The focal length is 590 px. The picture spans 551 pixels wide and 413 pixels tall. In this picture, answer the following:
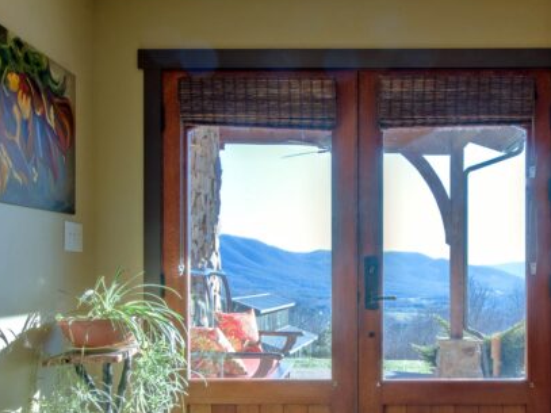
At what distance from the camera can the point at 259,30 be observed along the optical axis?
10.5 feet

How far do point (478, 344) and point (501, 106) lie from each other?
1221 mm

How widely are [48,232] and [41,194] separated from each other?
0.17 m

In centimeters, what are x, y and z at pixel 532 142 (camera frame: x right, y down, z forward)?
(134, -32, 292)

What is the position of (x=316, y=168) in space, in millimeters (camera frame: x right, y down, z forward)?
(239, -178, 3116)

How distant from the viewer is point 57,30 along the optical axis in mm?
2988

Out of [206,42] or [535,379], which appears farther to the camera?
[206,42]

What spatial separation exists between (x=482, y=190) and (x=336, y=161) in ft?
2.52

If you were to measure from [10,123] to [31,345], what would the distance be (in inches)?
34.4

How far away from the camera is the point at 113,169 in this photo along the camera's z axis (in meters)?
3.24

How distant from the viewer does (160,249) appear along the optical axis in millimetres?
3146

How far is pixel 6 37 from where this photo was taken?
255 centimetres

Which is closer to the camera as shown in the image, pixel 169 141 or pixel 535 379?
pixel 535 379

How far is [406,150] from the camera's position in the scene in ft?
9.98

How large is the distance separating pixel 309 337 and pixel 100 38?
1.85m

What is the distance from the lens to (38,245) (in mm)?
2676

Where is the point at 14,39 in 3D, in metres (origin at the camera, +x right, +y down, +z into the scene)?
(-0.96, -0.61, 2.61)

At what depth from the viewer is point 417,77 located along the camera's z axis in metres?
3.04

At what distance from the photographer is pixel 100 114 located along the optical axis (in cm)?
329

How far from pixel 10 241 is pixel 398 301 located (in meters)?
1.73
